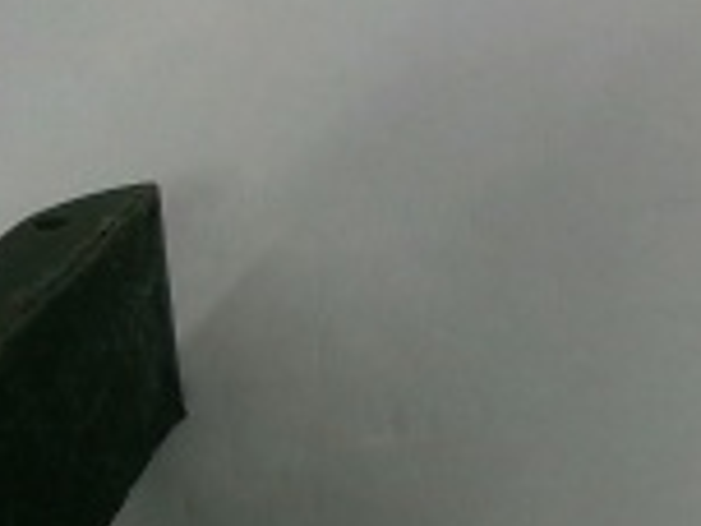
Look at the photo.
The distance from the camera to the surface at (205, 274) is 4.3 inches.
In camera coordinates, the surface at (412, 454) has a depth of 3.9 inches.
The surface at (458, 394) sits 4.0 inches from the camera.
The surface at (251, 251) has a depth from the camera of 4.3 inches.
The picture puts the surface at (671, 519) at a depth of 3.7 inches.
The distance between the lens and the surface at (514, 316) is 4.0 inches.
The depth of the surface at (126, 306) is 3.3 inches.
